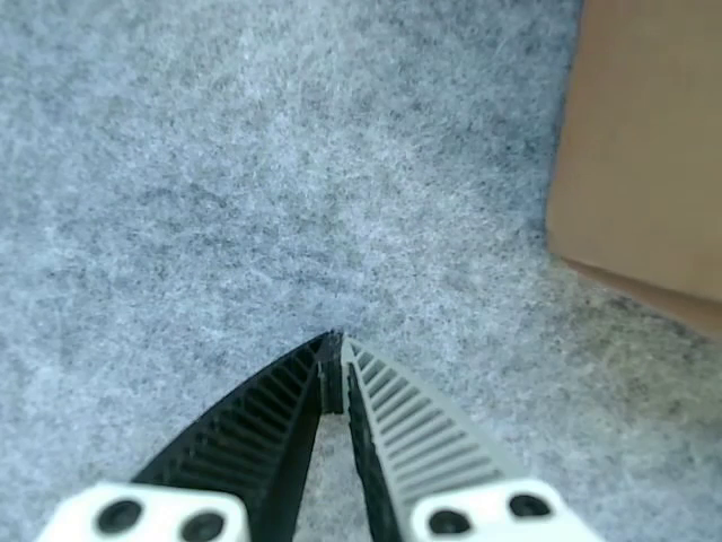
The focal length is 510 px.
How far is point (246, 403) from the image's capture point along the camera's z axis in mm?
94

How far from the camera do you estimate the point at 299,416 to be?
0.094 metres

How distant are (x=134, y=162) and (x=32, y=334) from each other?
4.4 cm

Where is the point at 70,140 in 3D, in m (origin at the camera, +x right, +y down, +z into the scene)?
(-0.056, -0.025, 0.102)

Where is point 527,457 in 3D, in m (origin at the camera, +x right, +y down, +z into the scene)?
(0.038, 0.042, 0.113)

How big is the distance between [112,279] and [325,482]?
6.4cm

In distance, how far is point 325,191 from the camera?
0.103m

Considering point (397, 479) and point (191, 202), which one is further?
point (191, 202)

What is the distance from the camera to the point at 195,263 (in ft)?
0.348

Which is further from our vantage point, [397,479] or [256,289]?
[256,289]

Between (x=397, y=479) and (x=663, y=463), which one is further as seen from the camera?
(x=663, y=463)

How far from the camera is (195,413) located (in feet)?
0.366

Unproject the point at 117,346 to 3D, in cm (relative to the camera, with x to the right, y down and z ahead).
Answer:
(-5.0, 1.7, 10.9)

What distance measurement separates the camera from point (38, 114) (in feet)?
0.332

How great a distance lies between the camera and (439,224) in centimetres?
10.4

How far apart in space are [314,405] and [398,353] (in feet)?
0.068

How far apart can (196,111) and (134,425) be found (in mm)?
68

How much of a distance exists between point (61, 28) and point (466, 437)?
10.6 cm

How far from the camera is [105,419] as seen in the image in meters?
0.112

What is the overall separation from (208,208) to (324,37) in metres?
0.040

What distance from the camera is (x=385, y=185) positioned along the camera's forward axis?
10.3 centimetres
